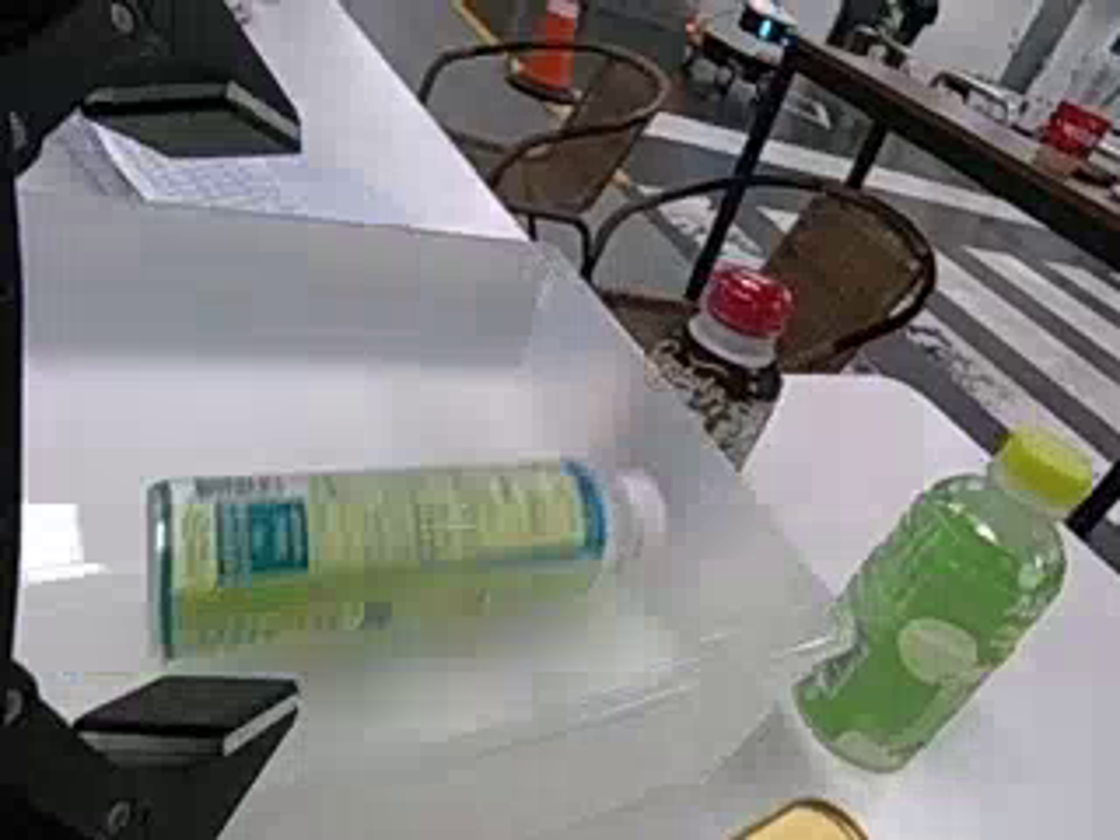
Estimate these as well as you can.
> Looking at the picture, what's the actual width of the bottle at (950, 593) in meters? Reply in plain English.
The width across the bottle at (950, 593) works out to 0.058 m.
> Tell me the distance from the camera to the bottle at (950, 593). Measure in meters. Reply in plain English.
The estimated depth of the bottle at (950, 593) from the camera is 0.271 m.
